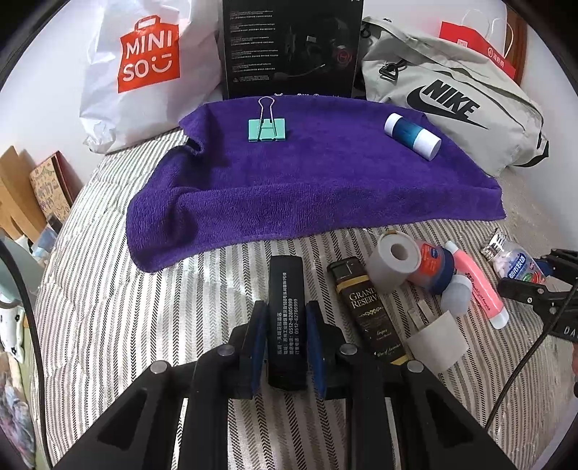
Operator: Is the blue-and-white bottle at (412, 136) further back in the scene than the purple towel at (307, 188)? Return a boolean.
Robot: true
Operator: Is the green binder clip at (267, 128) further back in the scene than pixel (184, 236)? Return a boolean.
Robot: true
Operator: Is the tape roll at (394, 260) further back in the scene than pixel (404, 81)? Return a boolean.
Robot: false
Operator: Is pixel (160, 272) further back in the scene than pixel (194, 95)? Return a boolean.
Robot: false
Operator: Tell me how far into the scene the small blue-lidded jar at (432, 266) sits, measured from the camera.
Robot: Around 12.4 centimeters.
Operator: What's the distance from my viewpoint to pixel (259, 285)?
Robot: It's 13.6 centimeters away.
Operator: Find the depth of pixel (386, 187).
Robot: I'd say 13.8 centimeters.
